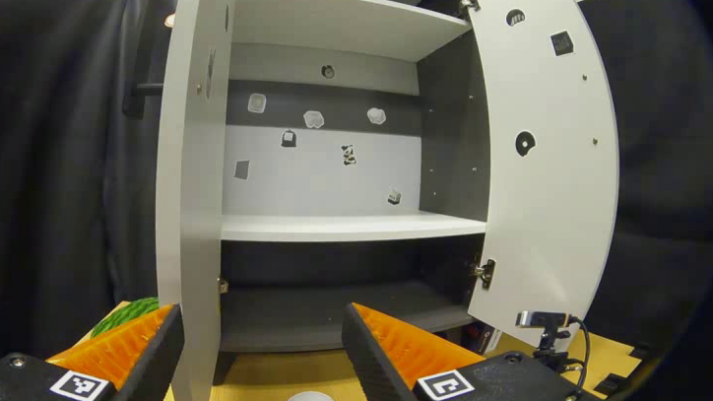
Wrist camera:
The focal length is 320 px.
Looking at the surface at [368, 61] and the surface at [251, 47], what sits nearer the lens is the surface at [251, 47].
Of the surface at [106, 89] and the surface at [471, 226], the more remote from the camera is the surface at [106, 89].
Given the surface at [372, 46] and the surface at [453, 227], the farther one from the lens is the surface at [372, 46].
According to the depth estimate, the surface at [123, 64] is 26 inches from the camera.
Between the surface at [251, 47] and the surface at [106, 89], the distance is 19 inches.
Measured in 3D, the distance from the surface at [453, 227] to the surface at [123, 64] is 39 inches.
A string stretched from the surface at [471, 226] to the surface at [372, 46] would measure 20 inches.
